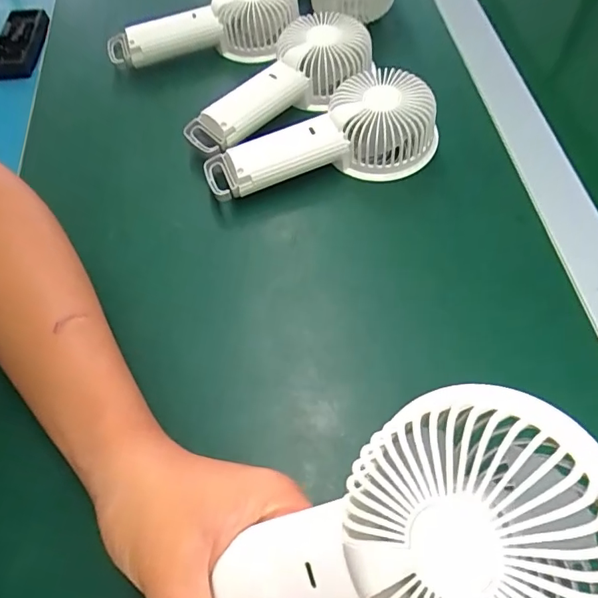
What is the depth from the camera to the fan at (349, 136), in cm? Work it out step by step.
Opposite edges: (204, 163), (438, 136)
Actual size across the view ≈ 18.2 cm
Size in pixels = √((438 − 204)² + (163 − 136)²) = 236 px
Focal length ≈ 480 px
Distance = focal length × actual size / size in pixels = 480 × 18.2 / 236 = 37.0 cm
